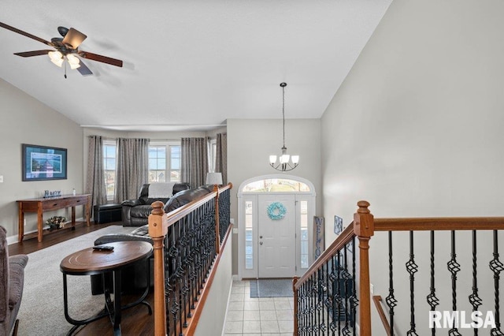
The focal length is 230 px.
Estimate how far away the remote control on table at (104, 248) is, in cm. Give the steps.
Edges: (92, 247), (113, 248)
Real size ~ 20.6 cm
Size in pixels = sqrt((113 - 92)**2 + (248 - 247)**2) = 21 px
Distance = focal length * real size / size in pixels = 230 * 20.6 / 21 = 225.6 cm
